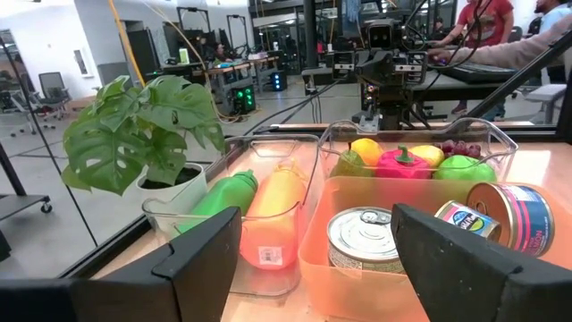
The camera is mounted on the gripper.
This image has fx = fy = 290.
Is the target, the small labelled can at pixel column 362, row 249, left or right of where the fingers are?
Right

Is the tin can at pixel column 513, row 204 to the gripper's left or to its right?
Right

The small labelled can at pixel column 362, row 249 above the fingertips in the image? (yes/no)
No

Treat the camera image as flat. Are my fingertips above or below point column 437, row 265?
Above

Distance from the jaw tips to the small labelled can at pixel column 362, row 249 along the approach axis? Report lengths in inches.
5.0 inches

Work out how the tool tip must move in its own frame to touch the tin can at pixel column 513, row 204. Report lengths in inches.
Right: 8.3 inches, then down: 3.1 inches, then forward: 6.2 inches

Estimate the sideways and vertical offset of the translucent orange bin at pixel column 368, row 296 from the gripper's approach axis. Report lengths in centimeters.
Right: 6.1 centimeters, then down: 14.2 centimeters

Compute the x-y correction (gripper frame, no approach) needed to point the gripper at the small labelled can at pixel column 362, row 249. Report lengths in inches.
Right: 2.3 inches, then down: 4.3 inches

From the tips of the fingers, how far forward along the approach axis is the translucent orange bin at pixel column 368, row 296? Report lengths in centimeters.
10.3 centimeters

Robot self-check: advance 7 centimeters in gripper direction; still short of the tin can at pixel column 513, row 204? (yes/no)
Yes

